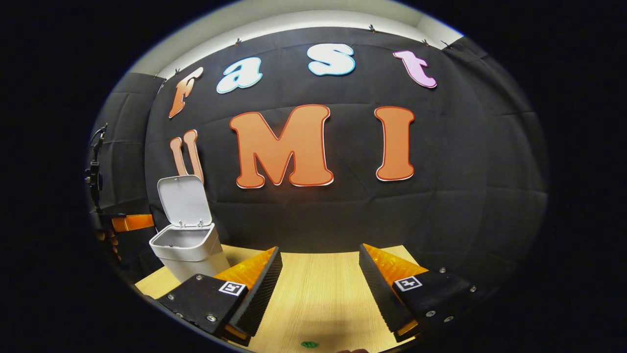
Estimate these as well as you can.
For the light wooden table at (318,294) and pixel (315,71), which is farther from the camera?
pixel (315,71)
